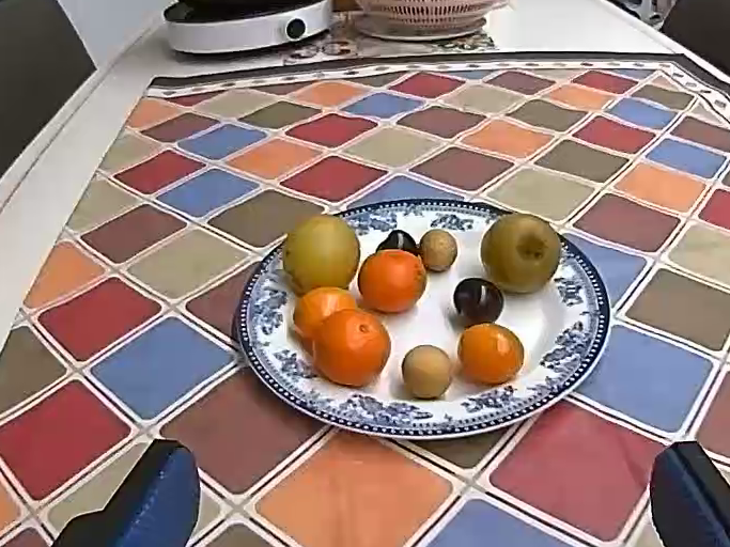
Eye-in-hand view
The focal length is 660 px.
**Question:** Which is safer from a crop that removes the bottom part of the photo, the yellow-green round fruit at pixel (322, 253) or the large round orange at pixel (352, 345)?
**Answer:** The yellow-green round fruit.

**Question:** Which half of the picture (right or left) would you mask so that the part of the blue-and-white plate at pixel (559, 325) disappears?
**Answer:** Right.

